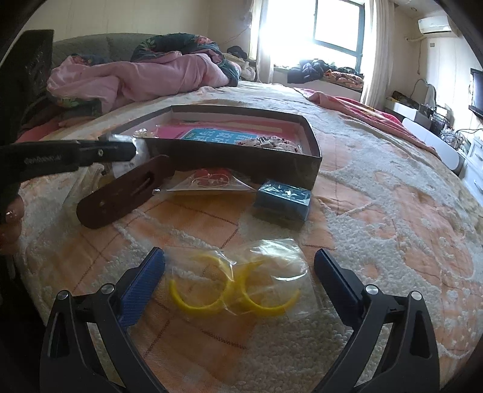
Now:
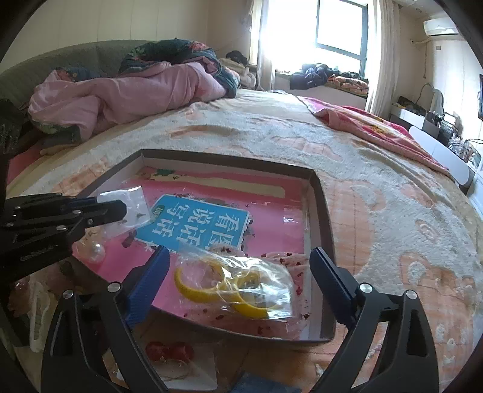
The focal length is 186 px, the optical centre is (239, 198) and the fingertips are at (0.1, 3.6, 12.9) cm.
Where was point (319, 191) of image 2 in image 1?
[308, 128]
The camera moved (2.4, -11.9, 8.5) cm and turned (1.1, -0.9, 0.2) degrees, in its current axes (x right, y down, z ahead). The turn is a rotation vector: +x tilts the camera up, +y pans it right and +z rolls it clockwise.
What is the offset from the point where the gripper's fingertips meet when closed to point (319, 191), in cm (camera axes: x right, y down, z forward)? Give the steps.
In image 1: (308, 128)
Lens distortion: too large to triangulate
Depth ≈ 21.3 cm
Right of the camera ≈ 9.9 cm
Down from the camera ≈ -0.9 cm
From the fingertips = (right, down, depth) − fingertips = (9.9, -0.9, 21.3) − (0.1, 3.6, 12.9) = (9.8, -4.5, 8.4) cm
If I closed now, would that point be between the fingertips? no
